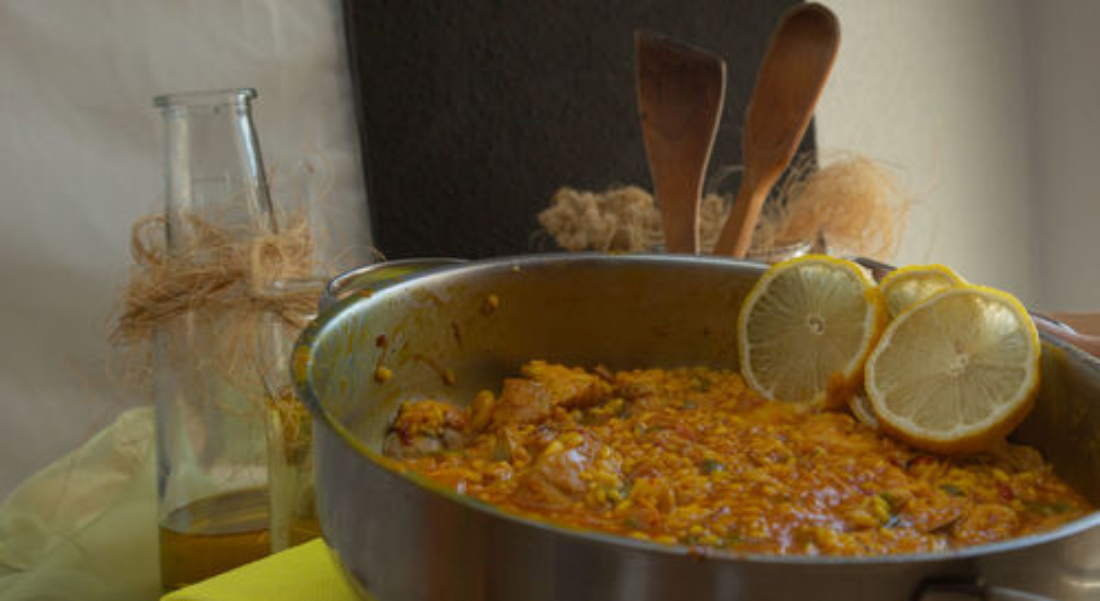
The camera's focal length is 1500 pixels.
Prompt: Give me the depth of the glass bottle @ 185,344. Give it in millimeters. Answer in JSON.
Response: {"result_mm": 641}

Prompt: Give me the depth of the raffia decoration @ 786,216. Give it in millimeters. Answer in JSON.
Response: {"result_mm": 1008}

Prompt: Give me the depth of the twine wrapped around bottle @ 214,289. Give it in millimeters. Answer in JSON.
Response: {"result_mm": 632}

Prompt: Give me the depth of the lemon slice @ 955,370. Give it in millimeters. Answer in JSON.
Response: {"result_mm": 605}

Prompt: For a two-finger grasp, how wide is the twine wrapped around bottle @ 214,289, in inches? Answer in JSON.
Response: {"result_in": 3.4}

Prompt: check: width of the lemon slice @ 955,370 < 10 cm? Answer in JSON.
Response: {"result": true}

